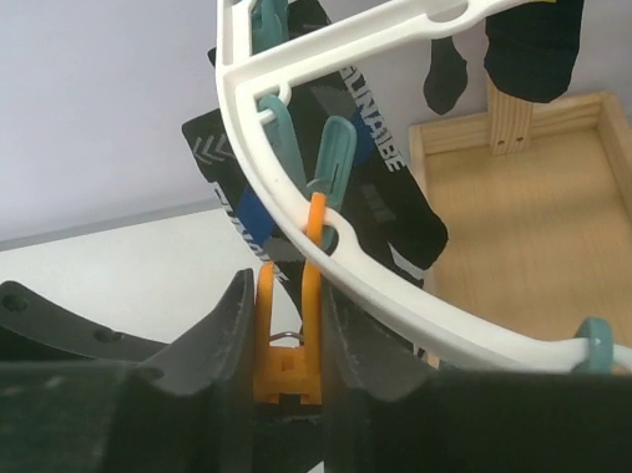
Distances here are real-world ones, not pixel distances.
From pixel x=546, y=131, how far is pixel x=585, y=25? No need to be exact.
13 centimeters
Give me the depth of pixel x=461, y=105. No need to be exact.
62 centimeters
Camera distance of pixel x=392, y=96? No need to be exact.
61 centimeters
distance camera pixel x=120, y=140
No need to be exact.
66 centimeters
